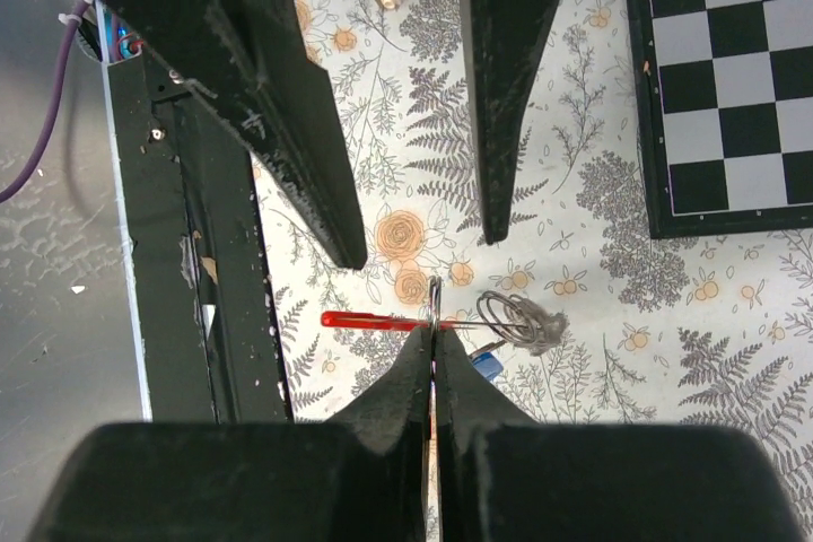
> Must the end effector translate rightward to align with the checkerboard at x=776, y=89? Write 1 for yes and 0 for no.
1
> Advance the TCP 0.1 m along its approach direction: would it remain short of the checkerboard? Write 1 for yes and 0 for no.
1
